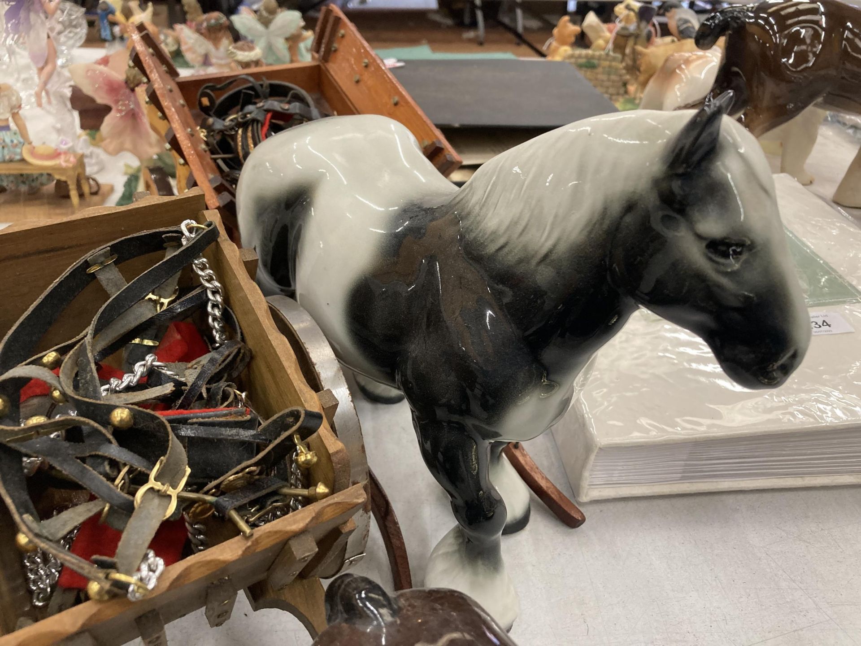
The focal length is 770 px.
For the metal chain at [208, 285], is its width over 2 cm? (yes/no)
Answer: No.
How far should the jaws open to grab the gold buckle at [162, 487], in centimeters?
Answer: 1.5 cm.
